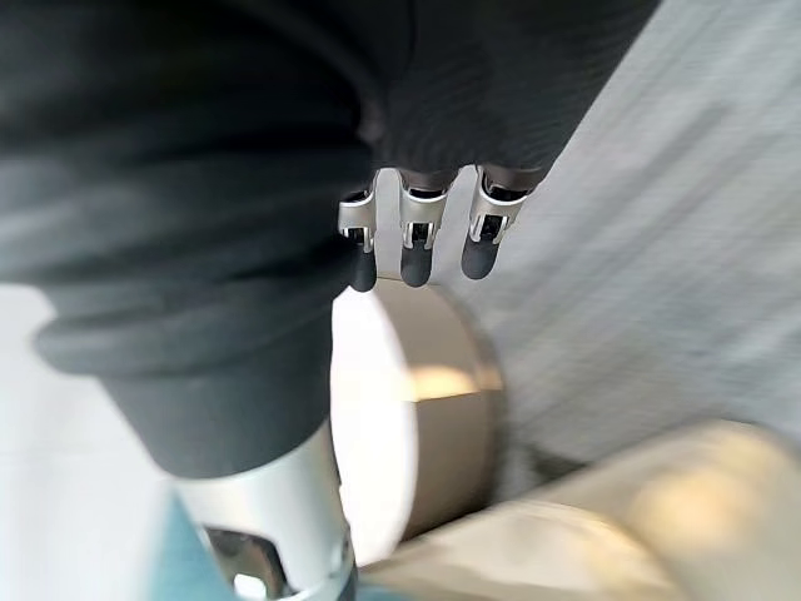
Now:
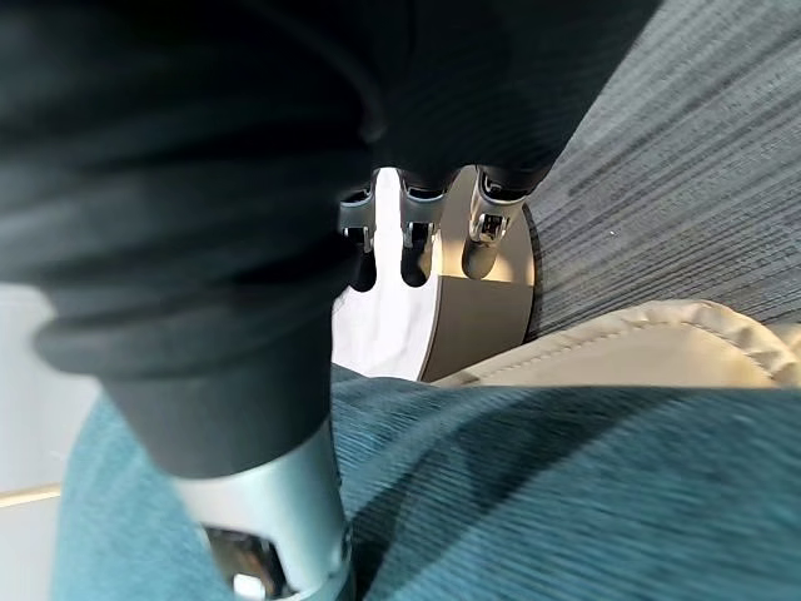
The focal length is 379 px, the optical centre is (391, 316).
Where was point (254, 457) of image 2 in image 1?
on the gripper
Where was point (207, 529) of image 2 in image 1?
on the gripper
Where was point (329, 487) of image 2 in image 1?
on the gripper
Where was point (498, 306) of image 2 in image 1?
[477, 413]
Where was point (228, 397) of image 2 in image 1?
on the gripper
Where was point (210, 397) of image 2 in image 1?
on the gripper
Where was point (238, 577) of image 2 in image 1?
on the gripper
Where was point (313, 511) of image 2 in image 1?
on the gripper
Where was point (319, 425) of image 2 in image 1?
on the gripper
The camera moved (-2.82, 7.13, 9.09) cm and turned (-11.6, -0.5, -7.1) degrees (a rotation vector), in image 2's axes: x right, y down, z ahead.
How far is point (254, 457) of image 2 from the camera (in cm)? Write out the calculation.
Same point in image 1: it moves with the camera, so can't triangulate
Depth by eye ≈ 6.0 cm
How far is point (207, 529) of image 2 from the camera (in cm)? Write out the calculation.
Same point in image 1: it moves with the camera, so can't triangulate
Depth by eye ≈ 6.7 cm
